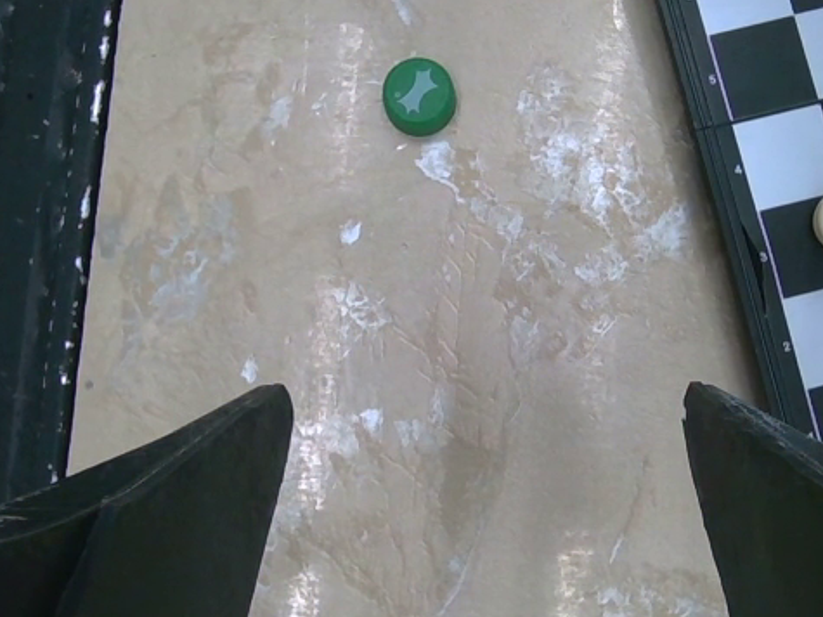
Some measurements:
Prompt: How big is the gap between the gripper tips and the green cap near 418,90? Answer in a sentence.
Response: From the fingertips, the distance to the green cap near 418,90 comes to 0.168 m.

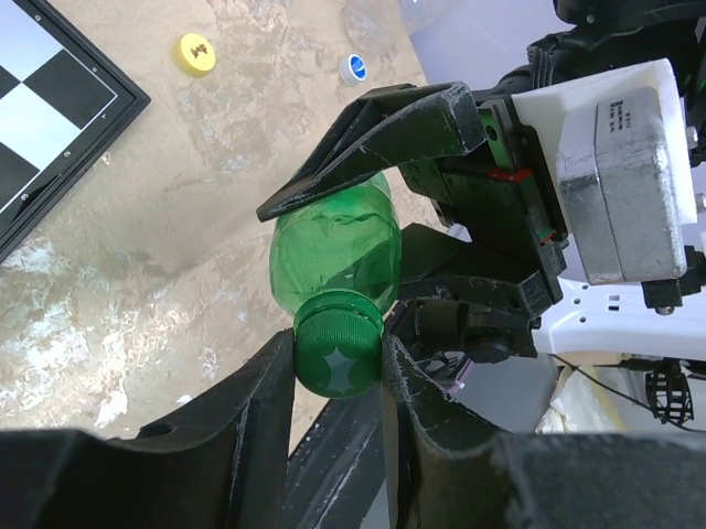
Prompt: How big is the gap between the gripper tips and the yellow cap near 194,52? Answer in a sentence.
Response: From the fingertips, the distance to the yellow cap near 194,52 comes to 0.291 m.

